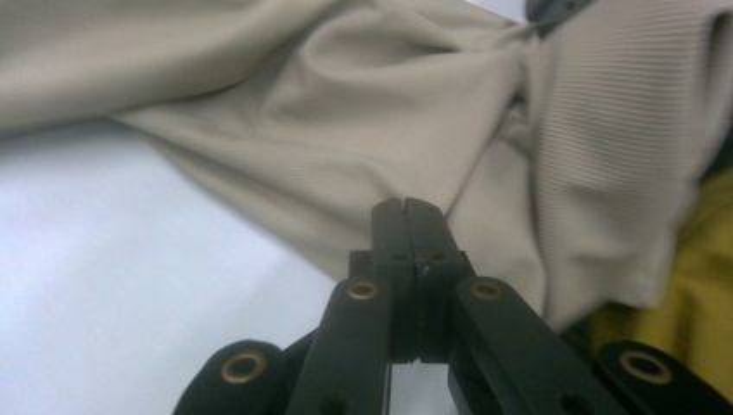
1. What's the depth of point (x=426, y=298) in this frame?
7.7 centimetres.
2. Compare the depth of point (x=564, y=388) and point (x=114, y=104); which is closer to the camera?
Point (x=564, y=388).
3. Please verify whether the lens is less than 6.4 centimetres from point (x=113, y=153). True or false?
False.
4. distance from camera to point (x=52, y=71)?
10.7 centimetres.
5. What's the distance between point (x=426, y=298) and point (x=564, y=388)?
3.2 centimetres.
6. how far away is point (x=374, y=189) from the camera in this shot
10.9 centimetres.
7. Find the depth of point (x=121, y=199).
12.2 centimetres.
